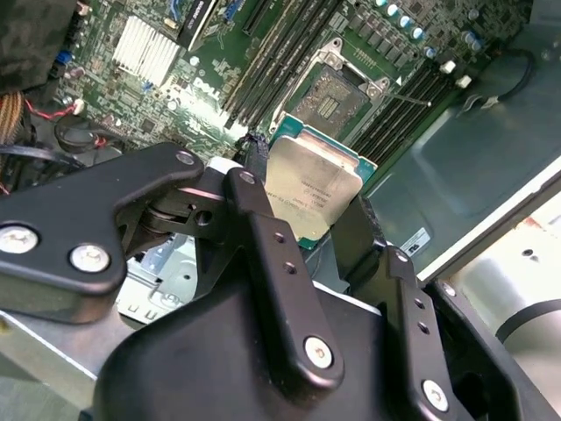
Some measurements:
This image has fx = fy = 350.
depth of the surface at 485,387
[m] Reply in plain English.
I'd estimate 0.090 m.

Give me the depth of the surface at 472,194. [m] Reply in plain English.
0.244 m from the camera.

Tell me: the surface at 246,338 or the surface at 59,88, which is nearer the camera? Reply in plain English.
The surface at 246,338 is closer.

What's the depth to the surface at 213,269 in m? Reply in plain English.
0.101 m.

